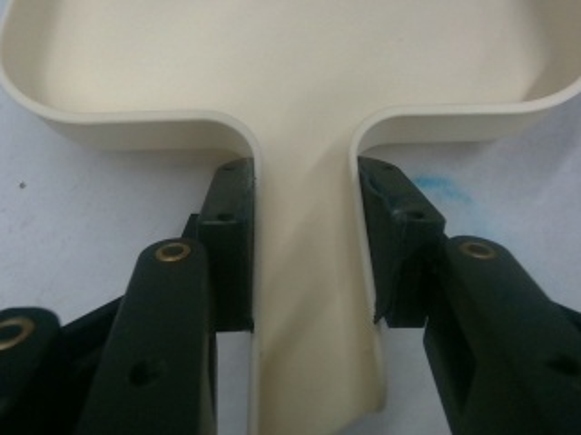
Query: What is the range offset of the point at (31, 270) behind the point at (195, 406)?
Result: Around 3.6 inches.
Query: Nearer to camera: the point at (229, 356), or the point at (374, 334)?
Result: The point at (374, 334).
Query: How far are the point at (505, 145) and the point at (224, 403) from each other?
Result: Around 4.9 inches.
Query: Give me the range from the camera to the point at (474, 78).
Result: Around 4.8 inches.
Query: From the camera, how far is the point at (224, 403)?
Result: Around 4.7 inches.
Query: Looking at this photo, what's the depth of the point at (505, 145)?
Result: Around 5.2 inches.
